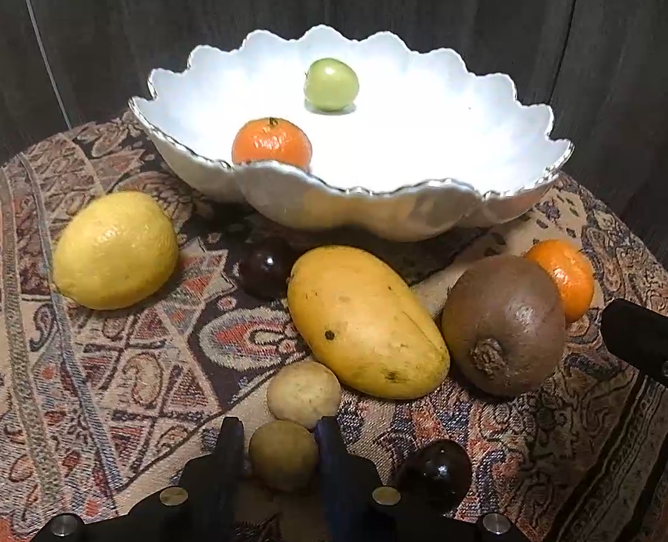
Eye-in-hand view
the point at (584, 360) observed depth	16.2 centimeters
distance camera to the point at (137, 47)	37.1 centimeters
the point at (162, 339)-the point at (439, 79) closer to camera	The point at (162, 339)
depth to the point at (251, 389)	14.0 centimeters
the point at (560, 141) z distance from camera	19.1 centimeters
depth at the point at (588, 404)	14.5 centimeters
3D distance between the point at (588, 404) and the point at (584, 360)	2.6 centimeters
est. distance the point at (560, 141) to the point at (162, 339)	25.4 centimeters
